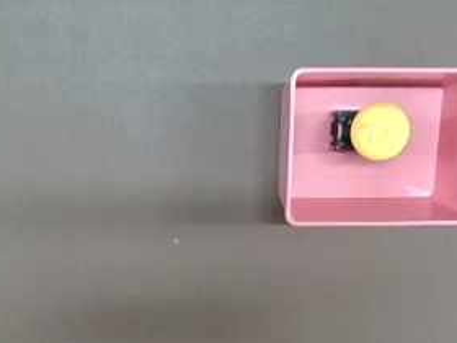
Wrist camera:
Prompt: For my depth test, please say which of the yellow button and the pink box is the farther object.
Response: pink box

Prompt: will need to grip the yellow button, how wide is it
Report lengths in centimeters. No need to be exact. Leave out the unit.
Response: 4

